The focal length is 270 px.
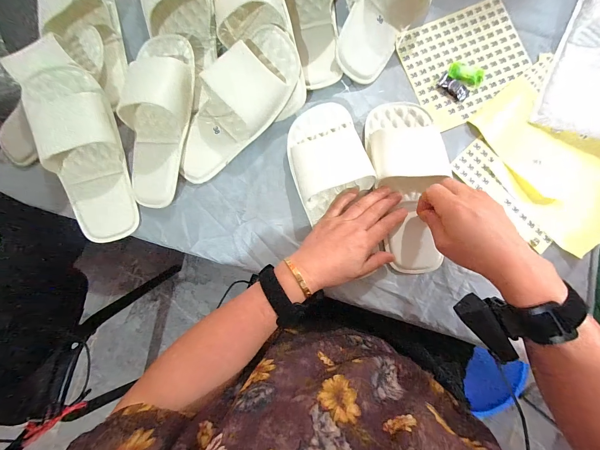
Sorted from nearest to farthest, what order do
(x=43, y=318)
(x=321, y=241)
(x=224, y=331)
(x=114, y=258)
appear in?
(x=224, y=331) < (x=321, y=241) < (x=43, y=318) < (x=114, y=258)

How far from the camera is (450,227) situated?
0.937ft

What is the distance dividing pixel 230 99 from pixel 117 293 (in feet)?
3.67

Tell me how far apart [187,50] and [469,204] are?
405mm

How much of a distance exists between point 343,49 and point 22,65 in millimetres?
416

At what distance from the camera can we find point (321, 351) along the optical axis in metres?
0.32

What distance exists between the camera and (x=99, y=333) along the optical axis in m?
1.04

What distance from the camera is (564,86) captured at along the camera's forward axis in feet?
1.22

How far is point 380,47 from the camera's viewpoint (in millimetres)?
380

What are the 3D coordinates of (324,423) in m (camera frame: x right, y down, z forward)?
(0.019, 0.158, 0.212)

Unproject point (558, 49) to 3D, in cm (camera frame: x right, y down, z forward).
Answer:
(37.0, -25.1, 38.1)

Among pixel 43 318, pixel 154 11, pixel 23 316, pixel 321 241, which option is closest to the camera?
pixel 321 241

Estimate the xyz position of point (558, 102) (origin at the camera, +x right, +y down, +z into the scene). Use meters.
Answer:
(0.360, -0.171, 0.371)

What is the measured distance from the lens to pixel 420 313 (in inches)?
14.43

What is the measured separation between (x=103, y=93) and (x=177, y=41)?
5.07 inches

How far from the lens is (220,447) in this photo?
195 mm

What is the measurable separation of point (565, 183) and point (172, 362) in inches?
21.44

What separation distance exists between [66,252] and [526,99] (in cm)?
88.9

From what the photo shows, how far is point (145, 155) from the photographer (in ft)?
1.28

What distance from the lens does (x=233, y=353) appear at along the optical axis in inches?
11.10

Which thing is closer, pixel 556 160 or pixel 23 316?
pixel 556 160

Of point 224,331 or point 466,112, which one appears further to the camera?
point 466,112

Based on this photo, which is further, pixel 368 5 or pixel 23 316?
pixel 23 316
